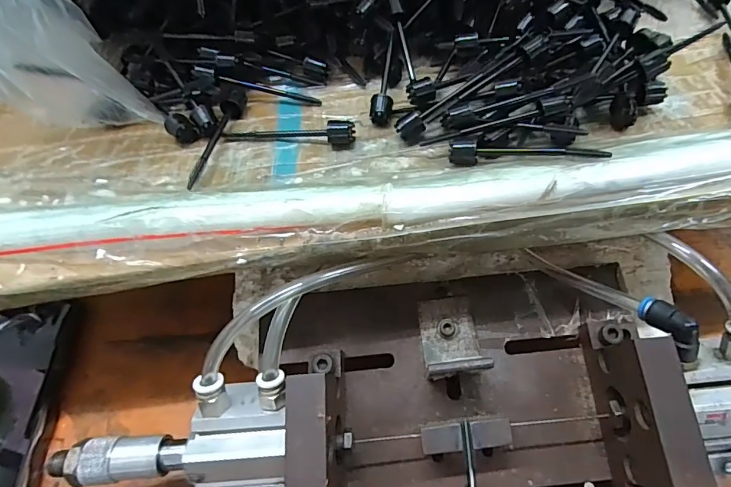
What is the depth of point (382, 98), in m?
0.301
